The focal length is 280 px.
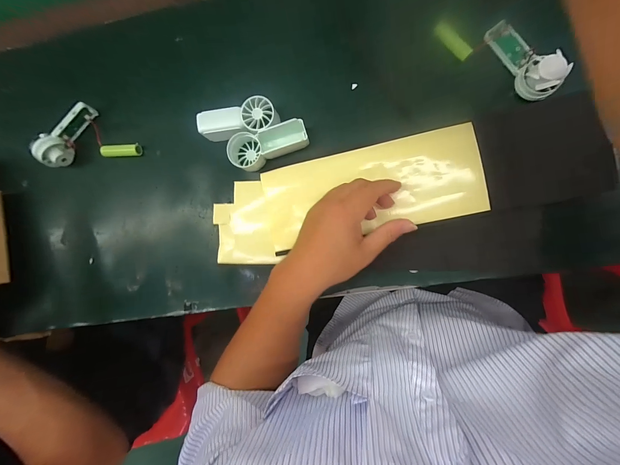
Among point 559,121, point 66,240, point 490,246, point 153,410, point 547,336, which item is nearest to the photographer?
point 547,336

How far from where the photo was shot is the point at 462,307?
38.3 cm

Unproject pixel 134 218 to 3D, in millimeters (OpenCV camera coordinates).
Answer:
(-237, -19, 373)

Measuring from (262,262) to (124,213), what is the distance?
205mm

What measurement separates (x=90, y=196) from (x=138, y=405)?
34.7 cm

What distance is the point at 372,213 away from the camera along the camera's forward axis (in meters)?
0.318

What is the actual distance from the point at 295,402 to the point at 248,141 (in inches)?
11.74

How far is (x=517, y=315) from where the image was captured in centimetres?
43.7

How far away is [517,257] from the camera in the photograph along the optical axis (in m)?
0.320

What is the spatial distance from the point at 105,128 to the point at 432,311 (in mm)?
497

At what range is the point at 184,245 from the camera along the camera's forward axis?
0.366 metres

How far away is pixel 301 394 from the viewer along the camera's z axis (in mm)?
281

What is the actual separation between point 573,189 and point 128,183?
0.519m

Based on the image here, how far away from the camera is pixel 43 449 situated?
0.303 metres

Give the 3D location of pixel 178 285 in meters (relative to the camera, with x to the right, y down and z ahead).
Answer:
(-0.175, 0.071, 0.369)

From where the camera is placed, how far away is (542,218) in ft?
1.000

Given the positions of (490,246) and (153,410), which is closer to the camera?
(490,246)

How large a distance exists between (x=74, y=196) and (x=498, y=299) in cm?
66.4

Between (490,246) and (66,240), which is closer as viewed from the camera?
(490,246)

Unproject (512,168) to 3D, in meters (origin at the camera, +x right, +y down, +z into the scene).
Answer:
(0.234, -0.075, 0.320)

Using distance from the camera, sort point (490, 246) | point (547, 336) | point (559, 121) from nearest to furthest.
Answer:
1. point (547, 336)
2. point (559, 121)
3. point (490, 246)

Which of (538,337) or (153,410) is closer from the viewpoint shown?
(538,337)

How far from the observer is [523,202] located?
0.315 meters
